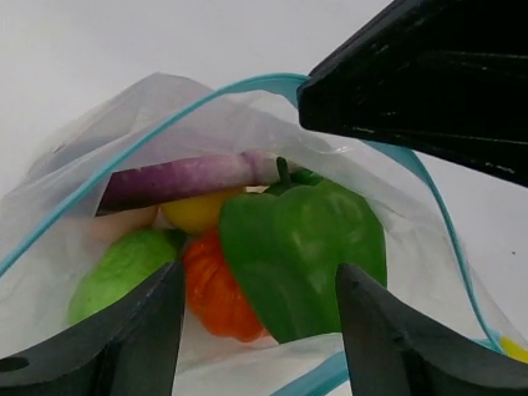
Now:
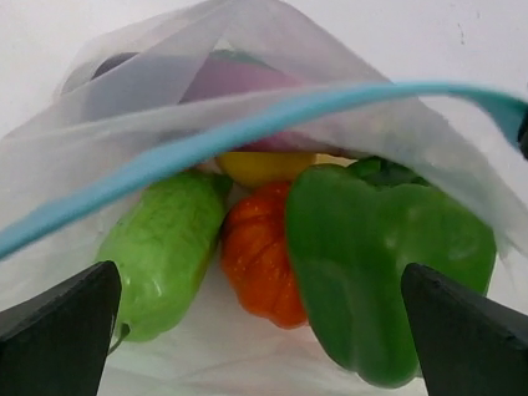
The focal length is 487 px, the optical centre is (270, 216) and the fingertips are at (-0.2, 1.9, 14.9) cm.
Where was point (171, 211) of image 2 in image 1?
[127, 256]
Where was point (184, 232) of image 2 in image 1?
[140, 269]
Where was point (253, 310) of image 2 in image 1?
[216, 331]
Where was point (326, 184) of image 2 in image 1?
[240, 204]
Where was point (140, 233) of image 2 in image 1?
[102, 274]
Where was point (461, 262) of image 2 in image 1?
[359, 245]
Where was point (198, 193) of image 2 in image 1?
[151, 241]
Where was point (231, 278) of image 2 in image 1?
[193, 307]
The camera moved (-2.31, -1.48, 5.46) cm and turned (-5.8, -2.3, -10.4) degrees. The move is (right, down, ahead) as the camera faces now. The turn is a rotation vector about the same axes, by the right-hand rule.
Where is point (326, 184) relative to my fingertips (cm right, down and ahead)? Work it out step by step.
In image 1: (240, 204)
Lens distortion: small
With the camera's turn undone = (240, 204) rotated by (5.8, 2.3, 10.4) degrees = (266, 151)
Parallax in x = 266 − 326 = -60 px
Pixels from centre = 266 − 270 = -4 px
Depth = (focal length × move right − pixels from centre × move ahead) ÷ parallax = (487 × (-2.31) − (-4) × 5.46) ÷ (-60) = (-1124.97 − (-21.84)) ÷ (-60) = -1103.13 ÷ (-60) = 18.4 cm
Right of the camera = (x − centre x) × depth ÷ focal length = (326 − 270) × 18.4 ÷ 487 = 2.1 cm
Down from the camera = (y − centre y) × depth ÷ focal length = (184 − 216) × 18.4 ÷ 487 = -1.2 cm
From the fingertips = (right, down, depth) − fingertips = (2.1, -1.2, 18.4) − (-0.2, 1.9, 14.9) = (2.3, -3.1, 3.5) cm
Between the fingers? no
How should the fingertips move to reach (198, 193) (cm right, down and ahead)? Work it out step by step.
In image 1: (151, 241)
Lens distortion: small
With the camera's turn undone = (151, 241) rotated by (5.8, 2.3, 10.4) degrees = (173, 172)
Parallax in x = 173 − 198 = -25 px
Pixels from centre = 173 − 270 = -97 px
Depth = (focal length × move right − pixels from centre × move ahead) ÷ parallax = (487 × (-2.31) − (-97) × 5.46) ÷ (-25) = (-1124.97 − (-529.62)) ÷ (-25) = -595.35 ÷ (-25) = 23.8 cm
Right of the camera = (x − centre x) × depth ÷ focal length = (198 − 270) × 23.8 ÷ 487 = -3.5 cm
Down from the camera = (y − centre y) × depth ÷ focal length = (193 − 216) × 23.8 ÷ 487 = -1.1 cm
From the fingertips = (right, down, depth) − fingertips = (-3.5, -1.1, 23.8) − (-0.2, 1.9, 14.9) = (-3.3, -3.0, 8.9) cm
Between the fingers? no
